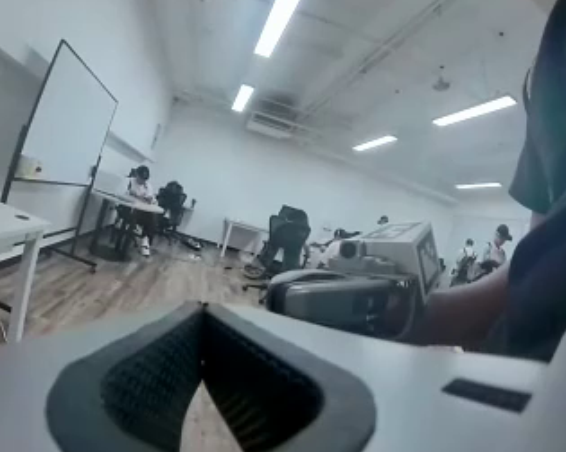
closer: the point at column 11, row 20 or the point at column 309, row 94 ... the point at column 11, row 20
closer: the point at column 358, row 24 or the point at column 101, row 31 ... the point at column 101, row 31
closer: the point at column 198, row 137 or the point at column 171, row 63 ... the point at column 171, row 63
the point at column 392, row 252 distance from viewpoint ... 28 cm
